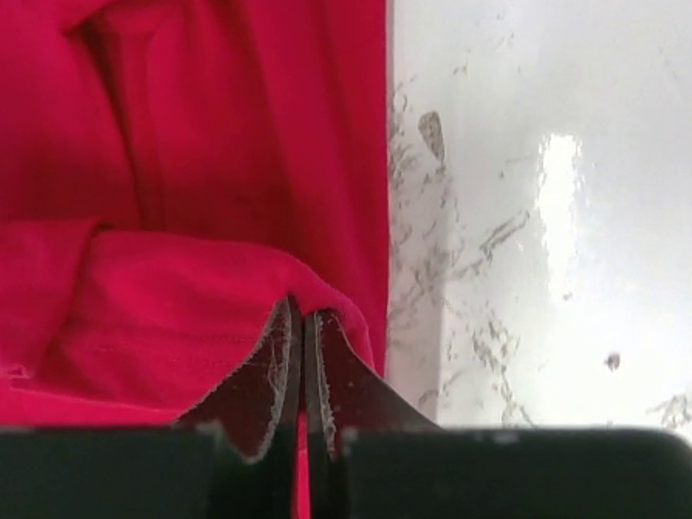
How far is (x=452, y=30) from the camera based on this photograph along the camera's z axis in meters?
0.177

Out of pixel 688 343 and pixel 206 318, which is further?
pixel 688 343

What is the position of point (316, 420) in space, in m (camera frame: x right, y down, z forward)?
(-0.004, 0.021, 0.080)

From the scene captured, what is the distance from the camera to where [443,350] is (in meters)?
0.215

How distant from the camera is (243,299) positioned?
0.498ft

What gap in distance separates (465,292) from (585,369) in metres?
0.047

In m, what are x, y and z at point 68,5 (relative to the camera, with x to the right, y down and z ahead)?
(-0.083, -0.076, 0.173)

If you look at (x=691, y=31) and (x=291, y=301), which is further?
(x=691, y=31)

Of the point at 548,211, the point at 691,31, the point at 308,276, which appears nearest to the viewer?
the point at 308,276

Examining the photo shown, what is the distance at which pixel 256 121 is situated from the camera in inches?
7.32

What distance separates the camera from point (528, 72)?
0.177m

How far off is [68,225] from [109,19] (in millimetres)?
66

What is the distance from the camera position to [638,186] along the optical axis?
18.2 centimetres

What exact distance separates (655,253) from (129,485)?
7.44 inches

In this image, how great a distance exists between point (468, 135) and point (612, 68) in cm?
4.4

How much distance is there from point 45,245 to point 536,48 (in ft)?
0.499

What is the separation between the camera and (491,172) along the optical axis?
189 millimetres

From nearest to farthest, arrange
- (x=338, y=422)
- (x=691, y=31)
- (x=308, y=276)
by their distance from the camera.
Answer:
(x=338, y=422) < (x=308, y=276) < (x=691, y=31)

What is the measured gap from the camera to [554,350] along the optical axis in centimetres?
20.7

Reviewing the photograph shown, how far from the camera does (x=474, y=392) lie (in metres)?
0.218

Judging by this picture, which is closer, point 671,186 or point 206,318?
point 206,318

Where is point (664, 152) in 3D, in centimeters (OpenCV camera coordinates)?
(9.2, -3.1, 17.8)
